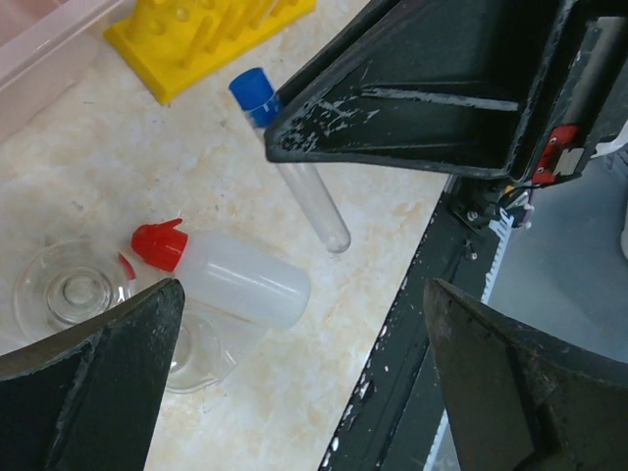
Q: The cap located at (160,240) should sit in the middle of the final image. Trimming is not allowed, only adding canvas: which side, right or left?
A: Left.
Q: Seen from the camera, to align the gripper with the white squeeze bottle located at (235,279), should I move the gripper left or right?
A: Left.
